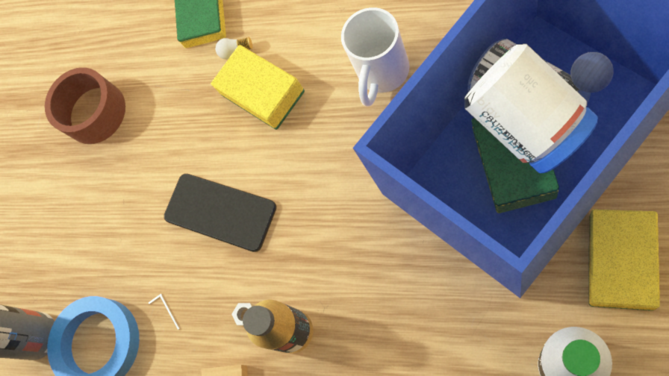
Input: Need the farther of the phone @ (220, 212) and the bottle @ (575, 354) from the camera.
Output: The phone is farther.
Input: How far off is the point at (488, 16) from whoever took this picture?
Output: 73.8 cm from the camera.
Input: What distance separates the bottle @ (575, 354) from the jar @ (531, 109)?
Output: Around 21.7 cm.
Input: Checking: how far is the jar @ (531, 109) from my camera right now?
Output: Around 63.5 cm.
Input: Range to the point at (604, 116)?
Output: 81.2 cm or so.
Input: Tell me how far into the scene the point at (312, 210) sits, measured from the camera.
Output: That's 86.8 cm.
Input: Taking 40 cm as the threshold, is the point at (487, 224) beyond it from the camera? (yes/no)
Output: yes
